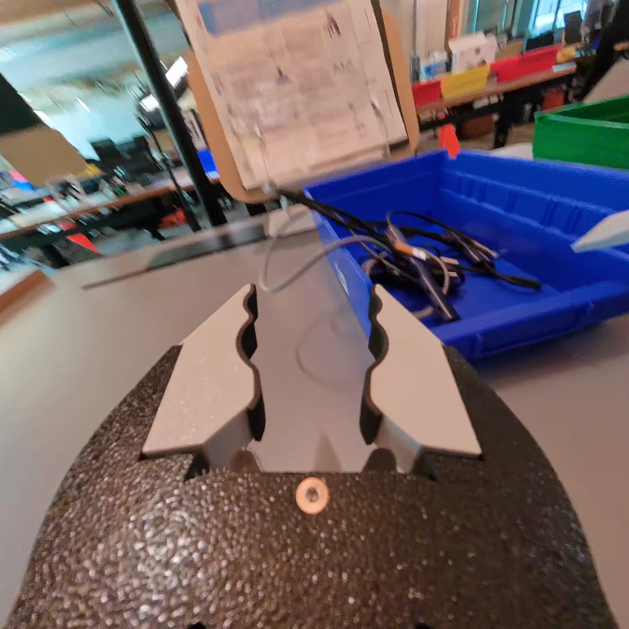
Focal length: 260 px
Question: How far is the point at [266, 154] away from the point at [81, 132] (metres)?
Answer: 6.409 m

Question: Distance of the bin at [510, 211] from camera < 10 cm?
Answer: no

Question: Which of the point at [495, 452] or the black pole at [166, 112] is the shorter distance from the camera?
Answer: the point at [495, 452]

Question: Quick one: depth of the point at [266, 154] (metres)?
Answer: 0.418 m

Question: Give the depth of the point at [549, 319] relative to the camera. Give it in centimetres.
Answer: 17.9 cm

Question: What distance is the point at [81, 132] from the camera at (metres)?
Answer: 4.559 m

